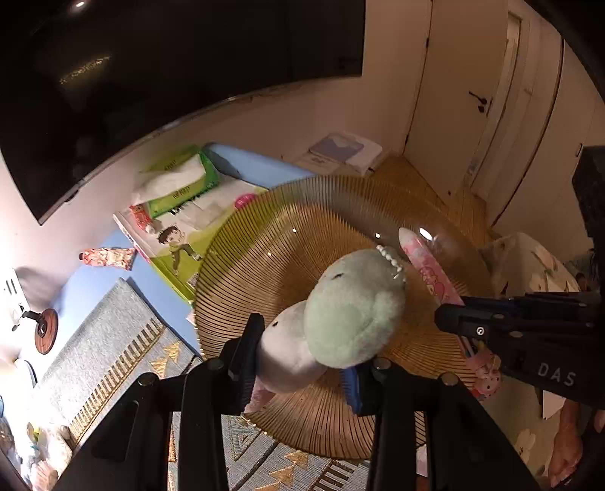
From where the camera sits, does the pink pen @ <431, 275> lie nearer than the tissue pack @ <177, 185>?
Yes
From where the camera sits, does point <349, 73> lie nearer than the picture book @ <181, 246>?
No
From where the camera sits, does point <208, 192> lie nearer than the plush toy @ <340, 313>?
No
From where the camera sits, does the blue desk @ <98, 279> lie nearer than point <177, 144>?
Yes
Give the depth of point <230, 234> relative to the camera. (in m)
0.210 meters
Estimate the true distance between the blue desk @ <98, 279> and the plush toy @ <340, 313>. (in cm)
41.9 centimeters
